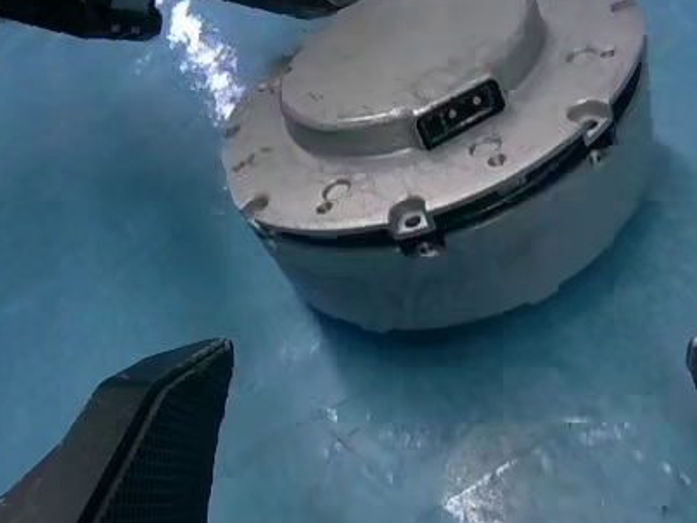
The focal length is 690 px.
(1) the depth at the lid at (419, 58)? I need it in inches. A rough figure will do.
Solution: 5
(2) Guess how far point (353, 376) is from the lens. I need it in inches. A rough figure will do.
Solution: 6
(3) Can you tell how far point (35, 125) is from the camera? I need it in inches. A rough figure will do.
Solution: 11
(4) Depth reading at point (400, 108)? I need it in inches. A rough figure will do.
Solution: 5
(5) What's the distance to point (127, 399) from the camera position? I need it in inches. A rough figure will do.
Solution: 3
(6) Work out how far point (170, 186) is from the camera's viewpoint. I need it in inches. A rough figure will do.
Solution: 8
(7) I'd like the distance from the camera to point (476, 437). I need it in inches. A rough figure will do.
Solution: 5
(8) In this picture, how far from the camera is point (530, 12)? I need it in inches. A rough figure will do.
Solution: 5
